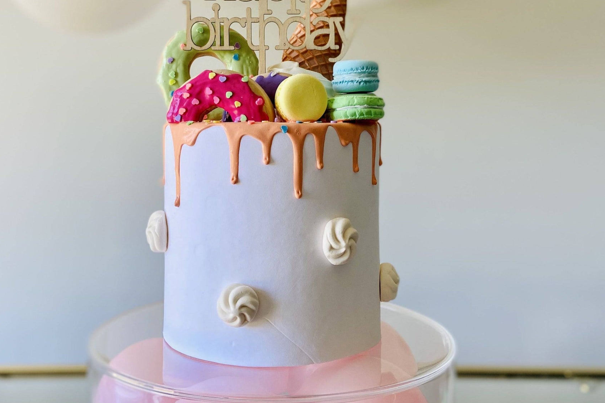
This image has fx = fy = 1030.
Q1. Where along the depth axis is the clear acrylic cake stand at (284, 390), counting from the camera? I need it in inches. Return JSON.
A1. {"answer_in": 28.5}

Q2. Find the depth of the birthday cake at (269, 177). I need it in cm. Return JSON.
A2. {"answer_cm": 74.7}

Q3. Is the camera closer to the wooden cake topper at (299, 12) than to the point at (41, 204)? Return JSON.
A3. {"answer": true}

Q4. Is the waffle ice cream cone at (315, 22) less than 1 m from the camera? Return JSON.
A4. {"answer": true}

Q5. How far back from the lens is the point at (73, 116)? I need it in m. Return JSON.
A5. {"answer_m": 1.197}

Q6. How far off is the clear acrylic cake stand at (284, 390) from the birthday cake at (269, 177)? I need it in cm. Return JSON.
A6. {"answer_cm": 15.2}

